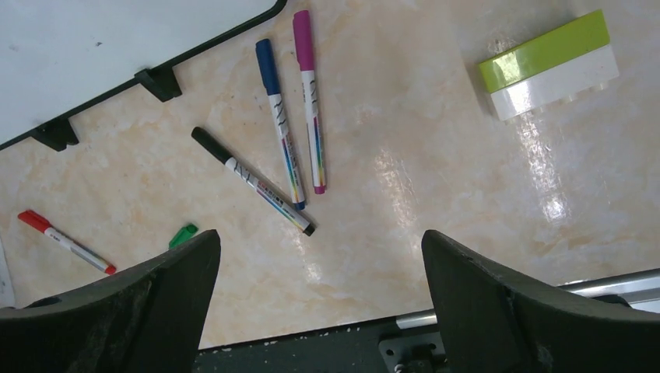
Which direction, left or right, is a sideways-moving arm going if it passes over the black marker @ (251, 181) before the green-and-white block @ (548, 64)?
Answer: right
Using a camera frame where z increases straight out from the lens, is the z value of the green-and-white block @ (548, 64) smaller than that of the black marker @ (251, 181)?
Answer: yes
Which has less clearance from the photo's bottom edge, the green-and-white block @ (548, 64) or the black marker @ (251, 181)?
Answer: the black marker
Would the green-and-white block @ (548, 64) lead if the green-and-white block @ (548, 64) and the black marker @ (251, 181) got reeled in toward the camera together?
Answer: yes
